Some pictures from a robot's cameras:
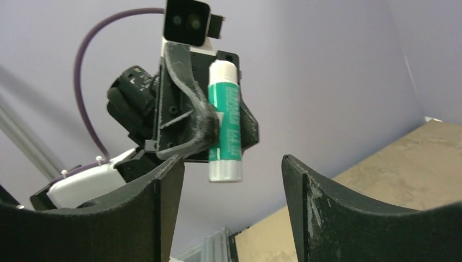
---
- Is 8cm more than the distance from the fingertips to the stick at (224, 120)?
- yes
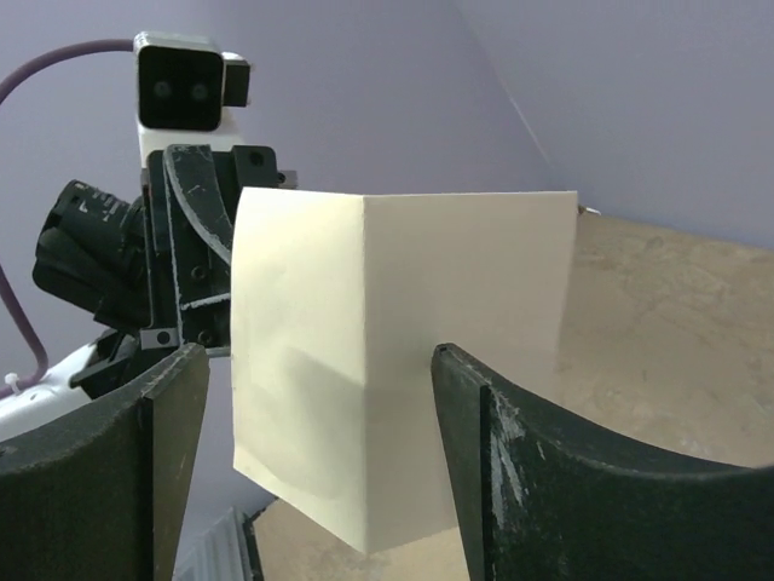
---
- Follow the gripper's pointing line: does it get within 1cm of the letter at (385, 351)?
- no
